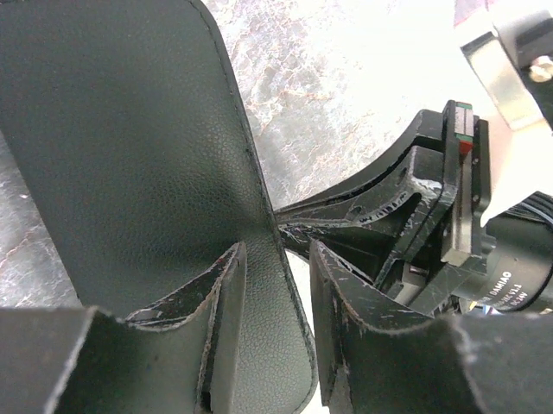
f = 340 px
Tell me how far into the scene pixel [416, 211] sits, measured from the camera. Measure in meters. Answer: About 0.128 m
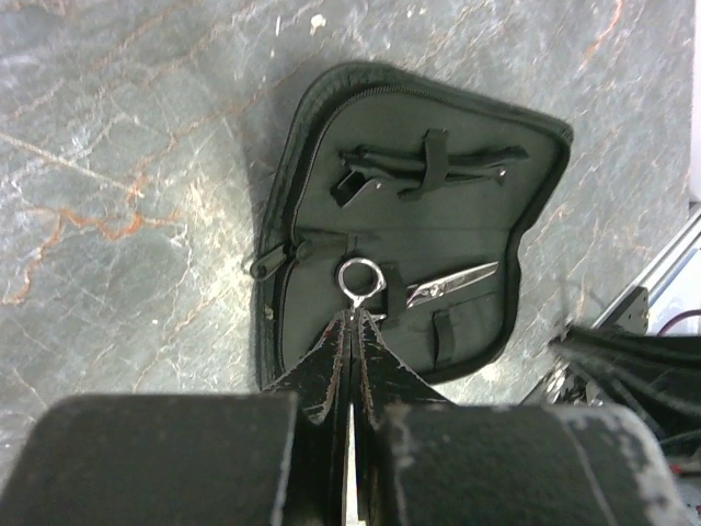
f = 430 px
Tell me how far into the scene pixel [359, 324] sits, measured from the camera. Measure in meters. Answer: About 0.126 m
